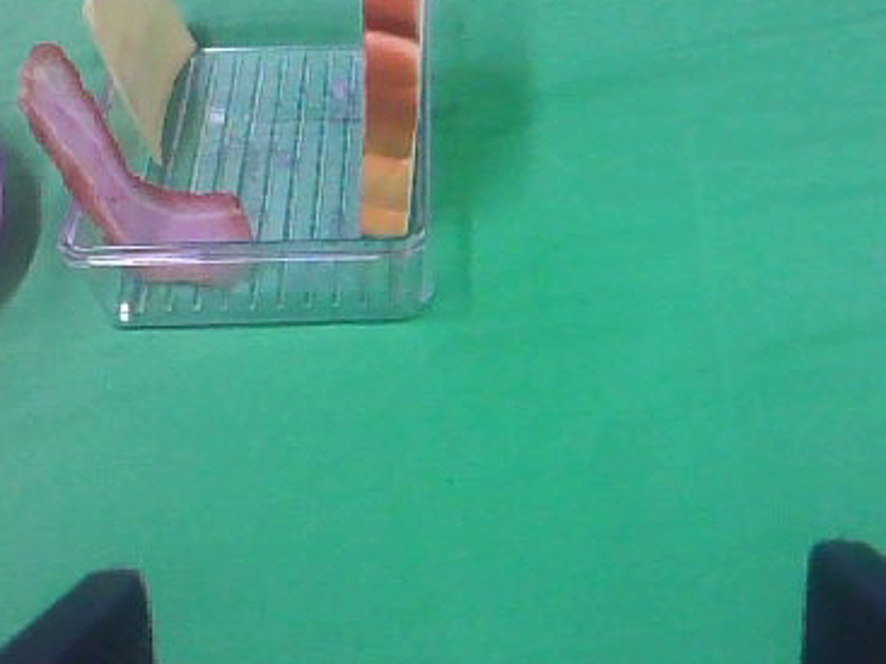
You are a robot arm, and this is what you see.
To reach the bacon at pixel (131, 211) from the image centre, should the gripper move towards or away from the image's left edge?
Towards.
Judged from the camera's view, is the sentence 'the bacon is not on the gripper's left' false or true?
False.
